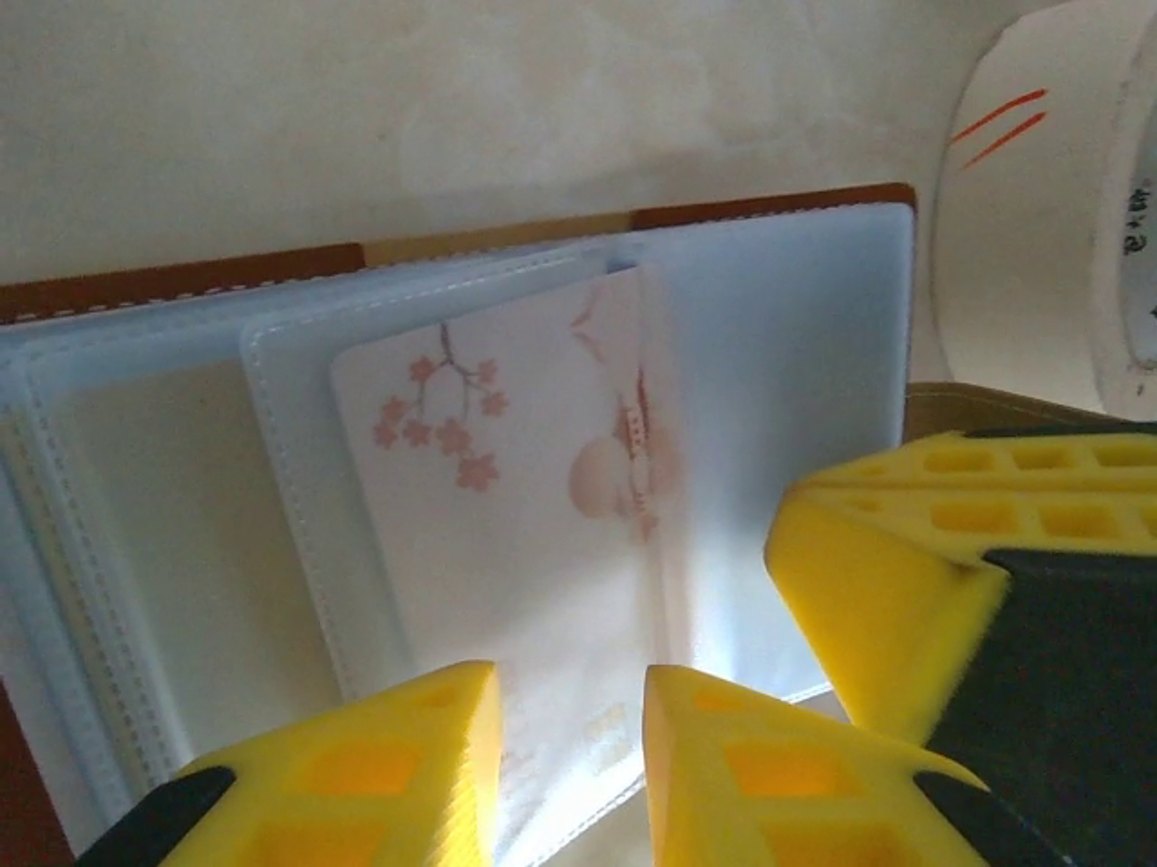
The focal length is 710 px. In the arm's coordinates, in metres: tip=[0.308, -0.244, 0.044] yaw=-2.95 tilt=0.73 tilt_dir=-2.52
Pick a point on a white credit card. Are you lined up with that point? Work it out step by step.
White credit card: pixel (507, 468)
Spot straight below the gripper: (506, 655)
Gap right in the image ≈ -0.001 m
Gap up in the image ≈ 0.029 m
Image right, in the arm's axes = (cos(yaw), sin(yaw)) = (cos(-2.95), sin(-2.95)) = (-0.982, -0.190)
Image up, in the arm's axes = (-sin(yaw), cos(yaw)) = (0.190, -0.982)
Move = gap right × image right + gap up × image up = -0.001 × (-0.982, -0.190) + 0.029 × (0.190, -0.982) = (0.006, -0.028) m
New position = tip + move = (0.308, -0.244) + (0.006, -0.028) = (0.314, -0.272) m
Length of the move = √(0.006² + (-0.028)²) = 0.029 m
Lined up (within 0.02 m)? 0.029 ≥ 0.02, so no
